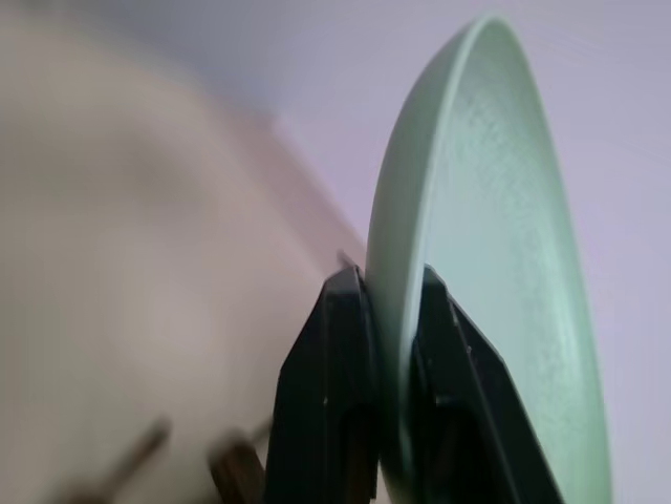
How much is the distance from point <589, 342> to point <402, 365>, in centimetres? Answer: Straight line: 21.7 cm.
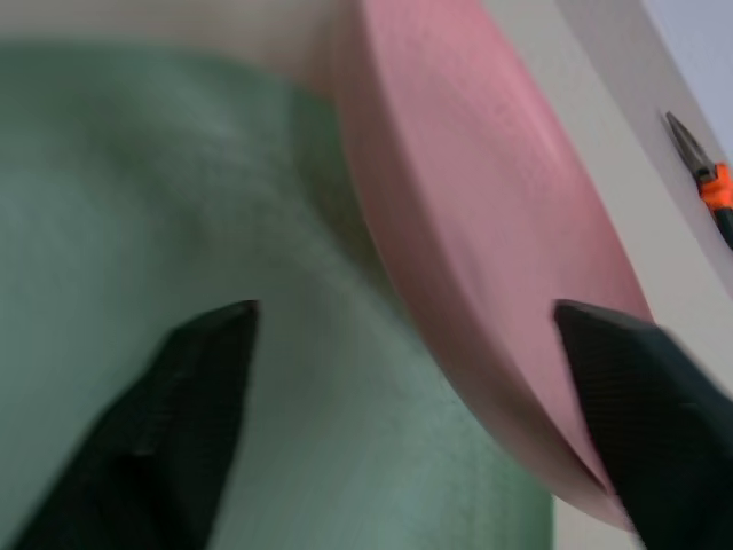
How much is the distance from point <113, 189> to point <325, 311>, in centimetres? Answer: Straight line: 6.2 cm.
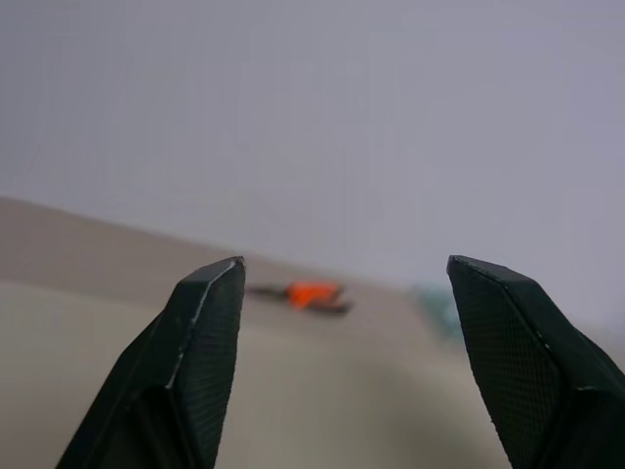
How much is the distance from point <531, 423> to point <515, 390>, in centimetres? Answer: Straight line: 0.6 cm.
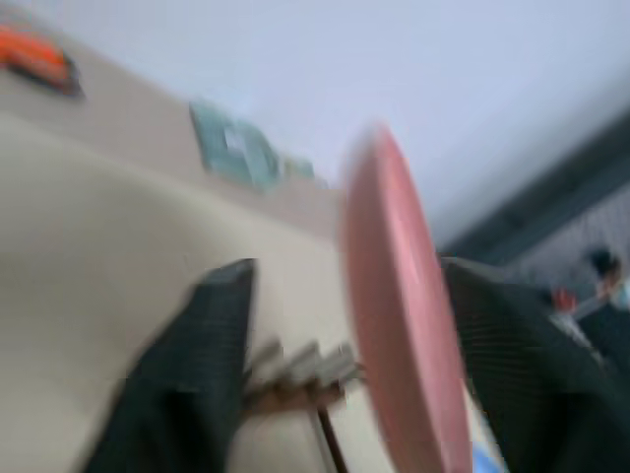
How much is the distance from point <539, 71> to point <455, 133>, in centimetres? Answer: Straight line: 20.7 cm.
